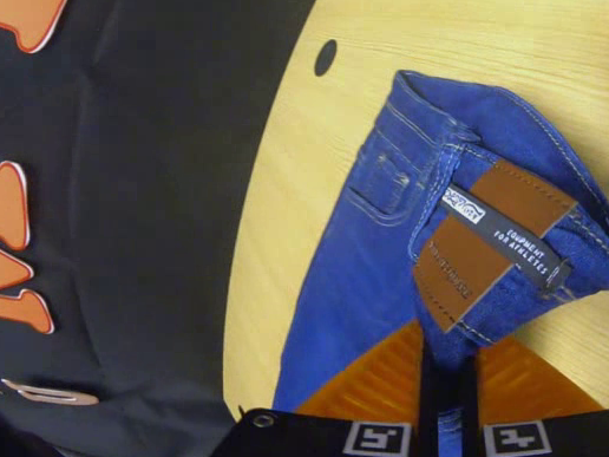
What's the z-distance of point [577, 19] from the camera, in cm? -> Point [577, 19] sits about 15.3 cm away.
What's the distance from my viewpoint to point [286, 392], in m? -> It's 0.476 m away.
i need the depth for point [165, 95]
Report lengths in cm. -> It's 50.2 cm away.
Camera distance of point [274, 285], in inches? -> It's about 21.5 in away.
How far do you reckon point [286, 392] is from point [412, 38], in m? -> Around 0.504 m, point to point.
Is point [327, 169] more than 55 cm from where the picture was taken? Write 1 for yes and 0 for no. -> 0
